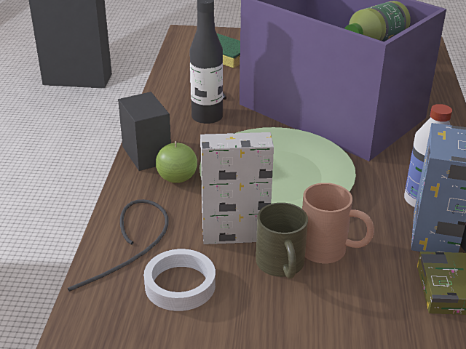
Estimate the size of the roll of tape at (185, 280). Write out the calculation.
True span: about 9.5 cm
Edges: (144, 280), (215, 280)
Apparent span = 215 - 144 = 71 px
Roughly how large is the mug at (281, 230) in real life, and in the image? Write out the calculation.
True span: about 10.3 cm
Edges: (277, 275), (284, 203)
Apparent span = sqrt((284 - 277)^2 + (275 - 203)^2) = 72 px
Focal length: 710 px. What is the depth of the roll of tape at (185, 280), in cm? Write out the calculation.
Distance = focal length * true span / apparent span = 710 * 9.5 / 71 = 95.0 cm
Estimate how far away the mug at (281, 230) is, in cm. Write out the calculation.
Distance = focal length * true span / apparent span = 710 * 10.3 / 72 = 101.6 cm
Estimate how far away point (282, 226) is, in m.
1.033
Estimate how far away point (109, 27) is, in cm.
345.6
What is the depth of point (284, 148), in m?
1.260
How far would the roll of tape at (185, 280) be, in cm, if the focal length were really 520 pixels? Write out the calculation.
Distance = focal length * true span / apparent span = 520 * 9.5 / 71 = 69.6 cm
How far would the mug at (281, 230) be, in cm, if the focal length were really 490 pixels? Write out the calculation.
Distance = focal length * true span / apparent span = 490 * 10.3 / 72 = 70.1 cm
